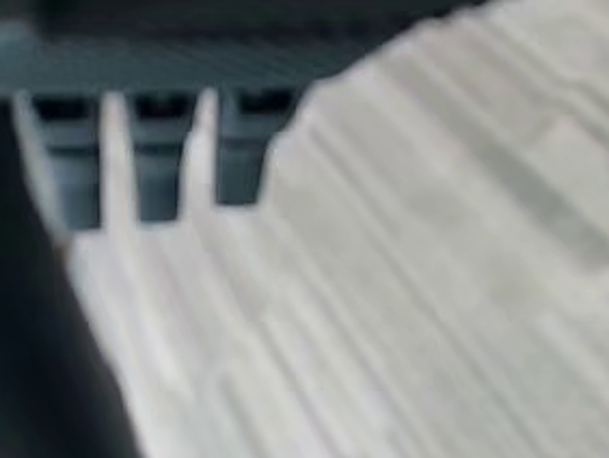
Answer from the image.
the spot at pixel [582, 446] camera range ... 61.4 centimetres
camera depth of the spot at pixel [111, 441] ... 10.5 centimetres
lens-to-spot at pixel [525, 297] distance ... 66.1 centimetres
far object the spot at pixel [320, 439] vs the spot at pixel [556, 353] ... the spot at pixel [320, 439]
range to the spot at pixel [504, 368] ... 66.7 centimetres
